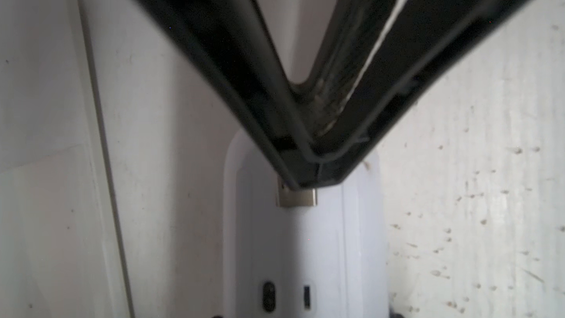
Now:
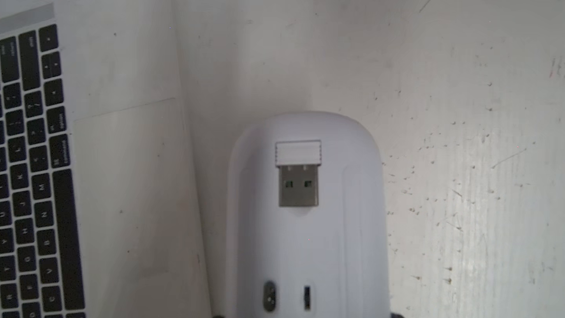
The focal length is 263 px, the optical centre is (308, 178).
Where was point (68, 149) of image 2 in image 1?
out of view
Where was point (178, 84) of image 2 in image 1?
[85, 122]
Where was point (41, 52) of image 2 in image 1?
out of view
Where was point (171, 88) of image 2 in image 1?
[77, 129]
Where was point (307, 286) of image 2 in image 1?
moved
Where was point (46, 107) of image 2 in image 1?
out of view
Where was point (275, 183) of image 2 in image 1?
moved
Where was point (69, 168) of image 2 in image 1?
out of view
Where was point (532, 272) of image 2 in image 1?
out of view
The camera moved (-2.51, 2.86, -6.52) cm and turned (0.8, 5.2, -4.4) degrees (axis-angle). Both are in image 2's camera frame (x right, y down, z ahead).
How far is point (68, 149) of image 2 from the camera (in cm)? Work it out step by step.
In image 1: out of view, so can't triangulate
Depth by eye ≈ 19.0 cm
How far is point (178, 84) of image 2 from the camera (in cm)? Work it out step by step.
In image 1: (85, 122)
Lens distortion: small, but non-square pixels can throw off triangulation
Depth by eye ≈ 17.8 cm
